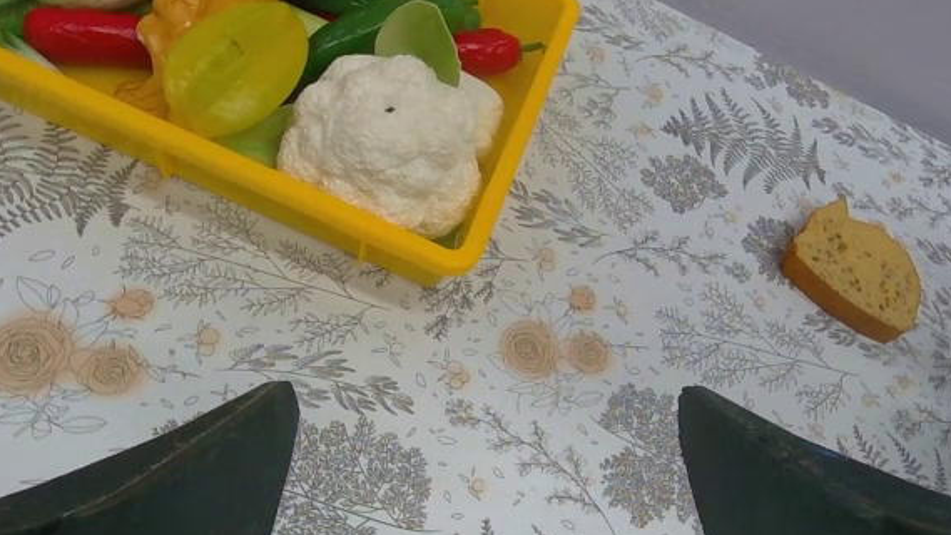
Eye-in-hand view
Question: The bread slice less wide than 14 cm? Reply YES or NO.
Answer: YES

Question: please estimate depth for the bread slice
I need it in cm.
Answer: 49

